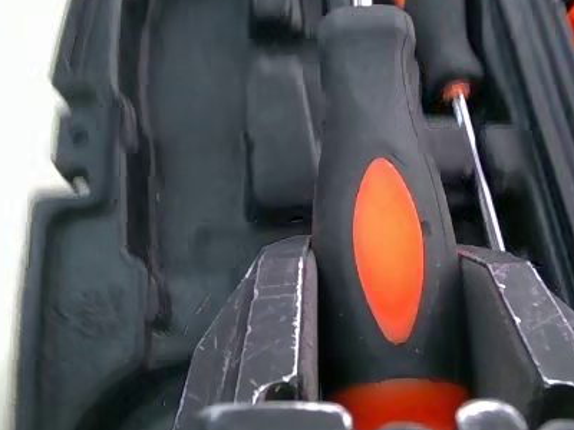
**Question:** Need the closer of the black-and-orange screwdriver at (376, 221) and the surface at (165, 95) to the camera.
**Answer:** That would be the black-and-orange screwdriver at (376, 221).

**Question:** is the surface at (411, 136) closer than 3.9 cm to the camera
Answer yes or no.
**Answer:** No

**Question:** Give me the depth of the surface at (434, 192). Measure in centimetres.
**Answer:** I'd estimate 9.0 cm.

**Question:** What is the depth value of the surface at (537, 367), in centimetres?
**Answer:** The camera is 5.9 cm from the surface at (537, 367).

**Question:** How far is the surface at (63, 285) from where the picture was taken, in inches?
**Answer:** The surface at (63, 285) sits about 5.6 in away.

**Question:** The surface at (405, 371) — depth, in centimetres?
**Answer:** Looks like 7.8 cm.

